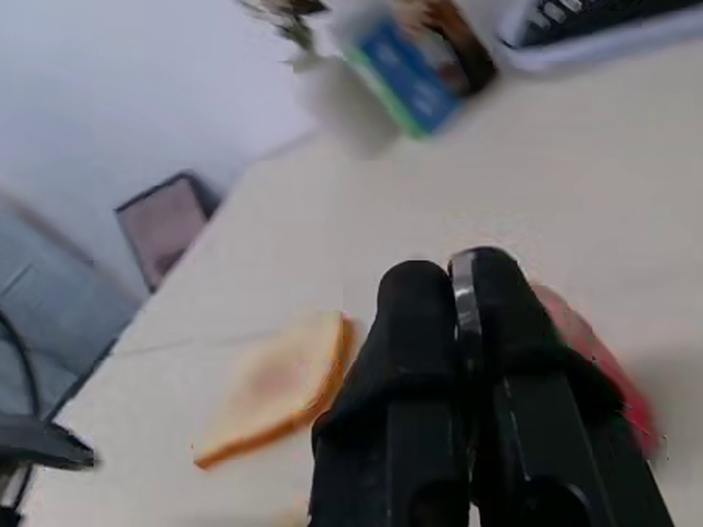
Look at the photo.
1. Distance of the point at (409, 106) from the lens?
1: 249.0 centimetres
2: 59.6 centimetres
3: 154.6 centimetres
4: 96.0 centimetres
2
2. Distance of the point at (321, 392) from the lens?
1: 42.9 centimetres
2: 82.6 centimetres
1
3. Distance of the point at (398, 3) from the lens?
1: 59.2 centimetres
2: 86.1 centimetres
1
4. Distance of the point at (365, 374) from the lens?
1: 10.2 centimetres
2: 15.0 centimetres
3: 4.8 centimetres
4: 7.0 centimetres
4
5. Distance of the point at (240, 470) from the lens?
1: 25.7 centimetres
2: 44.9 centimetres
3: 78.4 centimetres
2
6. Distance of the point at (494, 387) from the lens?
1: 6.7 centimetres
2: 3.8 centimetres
1
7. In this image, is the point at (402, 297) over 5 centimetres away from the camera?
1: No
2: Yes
2
